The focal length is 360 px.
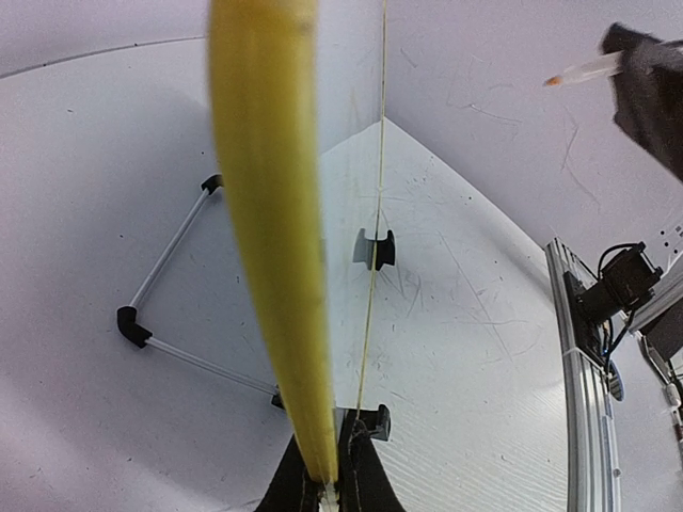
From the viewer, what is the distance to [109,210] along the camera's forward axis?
231 millimetres

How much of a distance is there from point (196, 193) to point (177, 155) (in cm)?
5.2

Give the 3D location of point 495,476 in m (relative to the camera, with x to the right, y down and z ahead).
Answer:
(0.134, 0.186, 0.237)

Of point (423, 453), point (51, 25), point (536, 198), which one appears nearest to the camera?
point (423, 453)

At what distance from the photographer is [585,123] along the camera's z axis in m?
0.522

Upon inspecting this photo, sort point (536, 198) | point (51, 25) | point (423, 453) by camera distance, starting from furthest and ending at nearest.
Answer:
point (536, 198)
point (51, 25)
point (423, 453)

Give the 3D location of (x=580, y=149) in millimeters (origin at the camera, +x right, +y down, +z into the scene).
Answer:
(459, -184, 549)

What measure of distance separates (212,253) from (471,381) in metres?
0.245

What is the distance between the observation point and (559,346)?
42.6 cm

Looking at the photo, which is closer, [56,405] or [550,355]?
[56,405]

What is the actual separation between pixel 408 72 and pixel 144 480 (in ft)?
2.261

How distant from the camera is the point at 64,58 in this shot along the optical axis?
0.331 metres

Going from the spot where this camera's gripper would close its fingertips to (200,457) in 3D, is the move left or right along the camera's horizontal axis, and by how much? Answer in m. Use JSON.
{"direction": "left", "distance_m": 0.070}

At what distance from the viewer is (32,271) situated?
0.172 m

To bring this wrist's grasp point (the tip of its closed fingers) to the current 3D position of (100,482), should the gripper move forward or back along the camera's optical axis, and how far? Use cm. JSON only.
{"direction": "forward", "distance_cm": 3.3}

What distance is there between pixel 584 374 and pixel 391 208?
13.74 inches

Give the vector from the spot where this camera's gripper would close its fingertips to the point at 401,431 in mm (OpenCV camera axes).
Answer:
(49, 77, 138)

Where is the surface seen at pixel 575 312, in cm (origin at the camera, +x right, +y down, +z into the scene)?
(38.4, 9.9, 48.0)

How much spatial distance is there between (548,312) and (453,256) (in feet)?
0.662

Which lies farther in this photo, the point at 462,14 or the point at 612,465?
the point at 462,14

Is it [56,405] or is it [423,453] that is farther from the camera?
[423,453]

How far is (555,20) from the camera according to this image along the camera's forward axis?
459 mm

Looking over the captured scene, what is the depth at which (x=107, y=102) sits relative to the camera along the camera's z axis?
0.304 m

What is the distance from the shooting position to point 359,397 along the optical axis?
23.4 cm

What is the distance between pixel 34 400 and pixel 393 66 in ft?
2.280

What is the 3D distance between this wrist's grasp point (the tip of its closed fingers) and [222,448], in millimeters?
114

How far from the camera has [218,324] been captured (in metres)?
0.222
